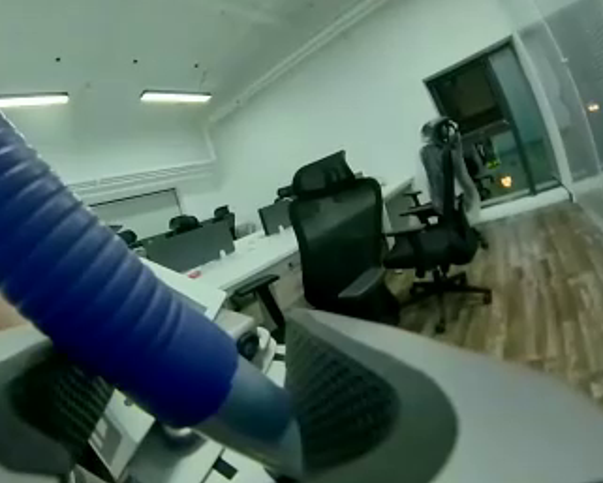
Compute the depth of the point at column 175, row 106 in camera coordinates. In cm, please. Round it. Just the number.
462
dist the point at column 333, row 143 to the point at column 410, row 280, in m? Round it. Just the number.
2.31
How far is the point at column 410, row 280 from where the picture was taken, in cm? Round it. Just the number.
271
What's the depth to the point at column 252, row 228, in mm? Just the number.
5274
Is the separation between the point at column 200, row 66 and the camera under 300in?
yep
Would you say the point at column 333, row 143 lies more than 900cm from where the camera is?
nope
